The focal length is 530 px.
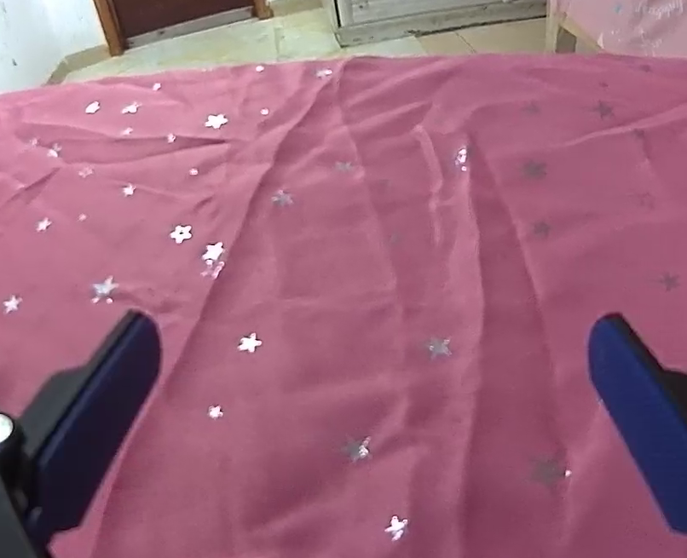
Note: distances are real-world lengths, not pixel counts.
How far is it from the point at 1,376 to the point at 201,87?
0.740ft

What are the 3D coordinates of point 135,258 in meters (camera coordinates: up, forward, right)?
(0.006, 0.220, -0.091)

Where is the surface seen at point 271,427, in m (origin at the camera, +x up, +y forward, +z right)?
(-0.046, 0.158, -0.022)

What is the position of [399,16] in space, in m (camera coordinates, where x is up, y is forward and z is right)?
(1.075, 1.962, 0.226)

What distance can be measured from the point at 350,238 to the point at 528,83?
0.145 m

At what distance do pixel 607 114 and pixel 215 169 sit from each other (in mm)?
204

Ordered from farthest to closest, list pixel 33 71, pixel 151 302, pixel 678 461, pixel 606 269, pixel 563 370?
pixel 33 71
pixel 151 302
pixel 606 269
pixel 563 370
pixel 678 461

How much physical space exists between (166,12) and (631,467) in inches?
112.07

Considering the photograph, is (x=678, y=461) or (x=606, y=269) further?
(x=606, y=269)

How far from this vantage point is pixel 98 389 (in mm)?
84

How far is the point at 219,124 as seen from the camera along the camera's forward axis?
0.937 feet

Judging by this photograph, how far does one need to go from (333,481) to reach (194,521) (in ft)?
0.140

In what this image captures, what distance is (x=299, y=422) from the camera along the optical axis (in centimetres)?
15.8

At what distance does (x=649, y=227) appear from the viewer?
18.4 centimetres

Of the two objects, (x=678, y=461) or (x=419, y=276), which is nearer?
(x=678, y=461)

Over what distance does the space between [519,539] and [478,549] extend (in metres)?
0.011

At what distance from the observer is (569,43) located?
1.534m

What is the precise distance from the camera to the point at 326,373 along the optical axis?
169 millimetres

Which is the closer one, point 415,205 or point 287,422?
point 287,422

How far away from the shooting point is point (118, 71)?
2.276 meters

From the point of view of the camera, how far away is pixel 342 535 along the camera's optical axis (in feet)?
0.432

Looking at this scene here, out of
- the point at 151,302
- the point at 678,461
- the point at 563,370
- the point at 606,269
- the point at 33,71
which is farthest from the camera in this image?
the point at 33,71

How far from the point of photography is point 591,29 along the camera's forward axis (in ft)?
4.212
